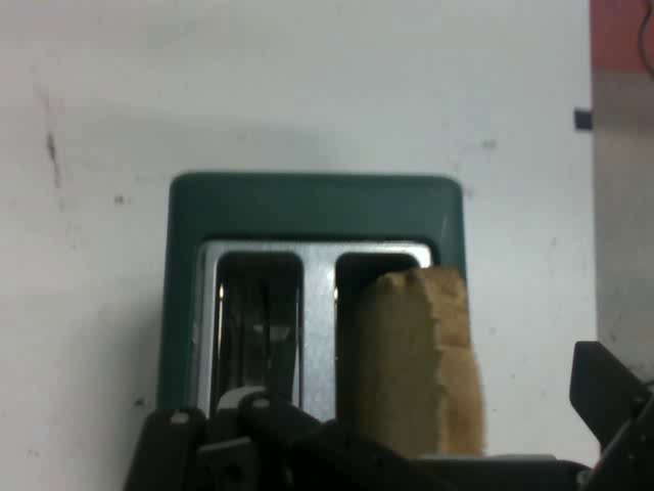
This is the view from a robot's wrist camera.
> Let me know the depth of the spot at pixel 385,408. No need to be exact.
About 10 inches
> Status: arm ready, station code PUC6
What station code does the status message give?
PUC6
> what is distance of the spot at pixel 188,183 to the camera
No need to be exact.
About 10 inches
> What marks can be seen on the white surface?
The white surface has small dark scuffs and specks scattered over it.
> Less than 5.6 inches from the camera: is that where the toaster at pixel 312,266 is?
No
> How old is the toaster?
I can't tell the toaster's age from a photo.
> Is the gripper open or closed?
It looks open.
